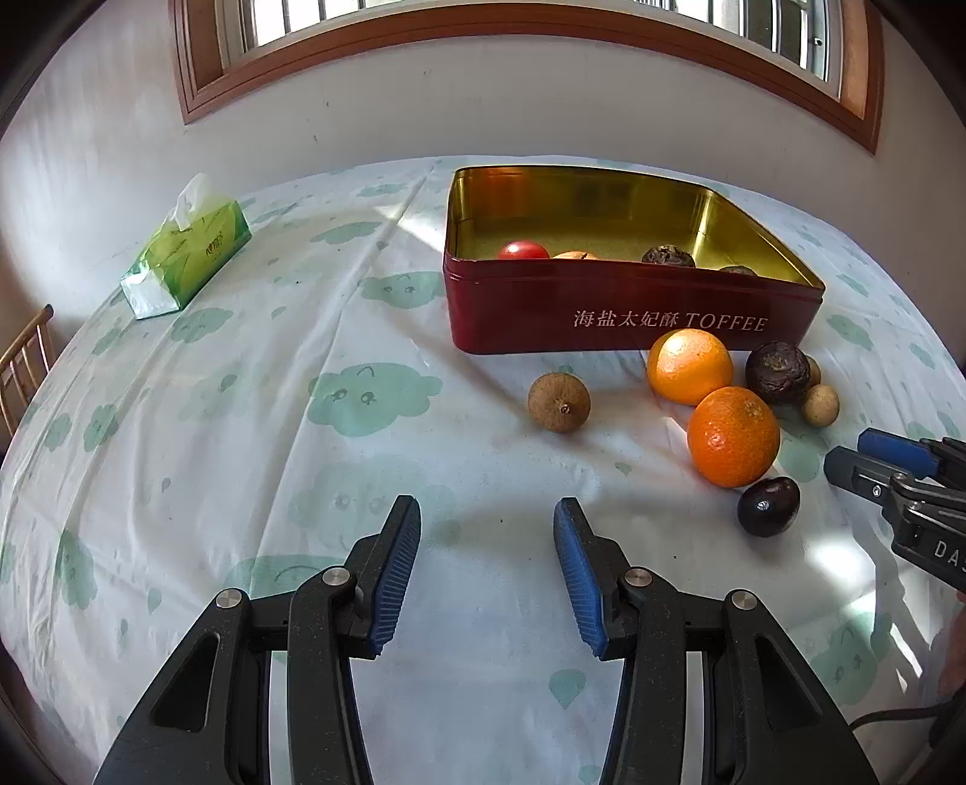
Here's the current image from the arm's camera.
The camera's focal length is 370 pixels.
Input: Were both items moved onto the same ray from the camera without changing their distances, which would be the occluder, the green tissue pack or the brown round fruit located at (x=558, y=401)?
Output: the brown round fruit
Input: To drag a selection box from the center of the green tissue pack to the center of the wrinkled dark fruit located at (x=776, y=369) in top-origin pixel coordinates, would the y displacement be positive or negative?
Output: positive
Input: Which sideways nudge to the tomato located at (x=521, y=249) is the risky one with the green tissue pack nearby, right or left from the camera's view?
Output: left
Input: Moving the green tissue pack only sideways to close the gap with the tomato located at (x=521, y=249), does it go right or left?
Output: right
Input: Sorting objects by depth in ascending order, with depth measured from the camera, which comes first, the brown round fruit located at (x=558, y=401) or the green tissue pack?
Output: the brown round fruit
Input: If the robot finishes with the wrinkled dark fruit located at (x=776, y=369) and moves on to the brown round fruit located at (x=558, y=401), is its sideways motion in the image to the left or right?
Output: left
